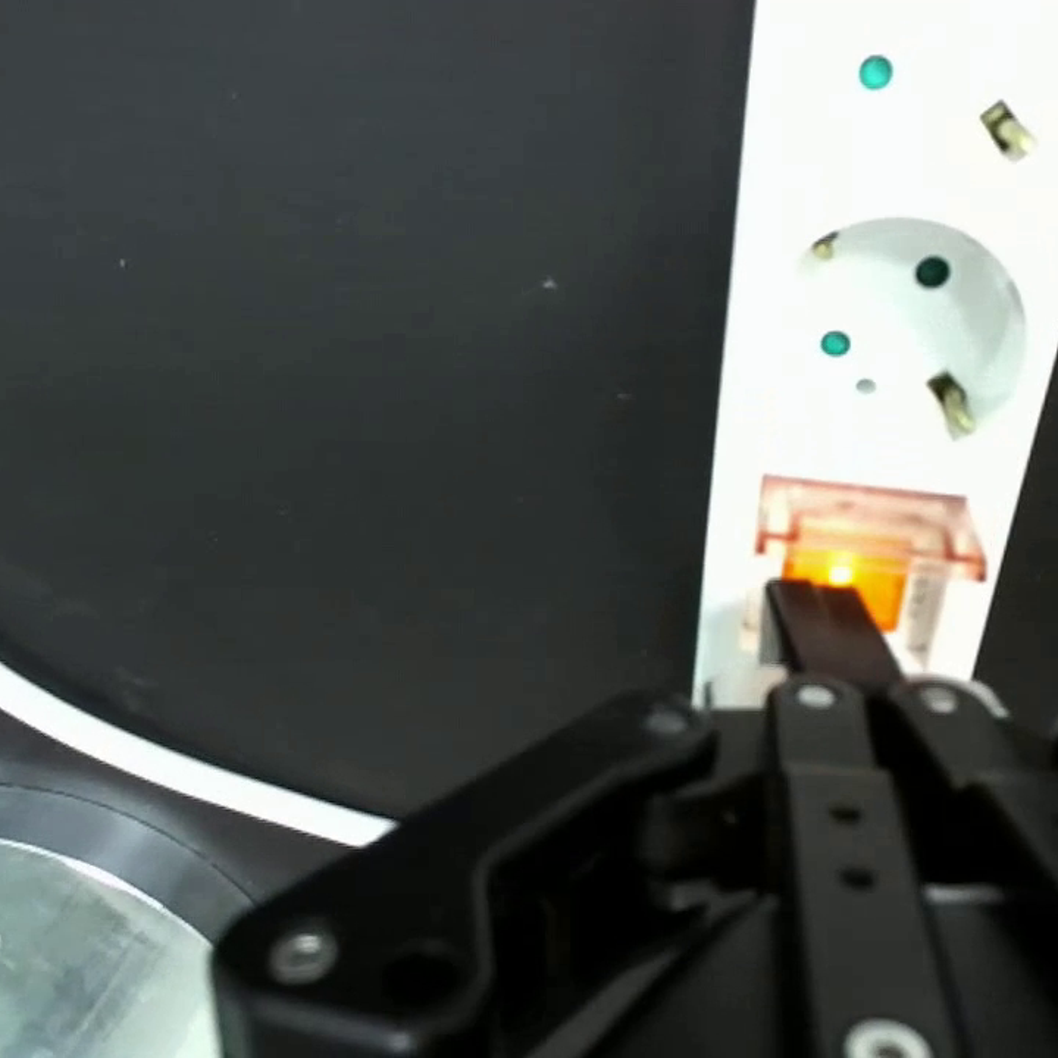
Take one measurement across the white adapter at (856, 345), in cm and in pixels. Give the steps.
Real span ≈ 4.9 cm
Edges: (728, 334), (1053, 363)
Apparent span = sqrt((1053 - 728)^2 + (363 - 334)^2) = 326 px
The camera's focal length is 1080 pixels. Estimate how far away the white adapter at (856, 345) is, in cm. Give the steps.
Distance = focal length * real span / apparent span = 1080 * 4.9 / 326 = 16.2 cm
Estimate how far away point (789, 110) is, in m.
0.153
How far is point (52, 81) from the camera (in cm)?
20.4
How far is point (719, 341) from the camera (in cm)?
20.6
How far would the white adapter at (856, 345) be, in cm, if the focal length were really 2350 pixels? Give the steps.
Distance = focal length * real span / apparent span = 2350 * 4.9 / 326 = 35.3 cm
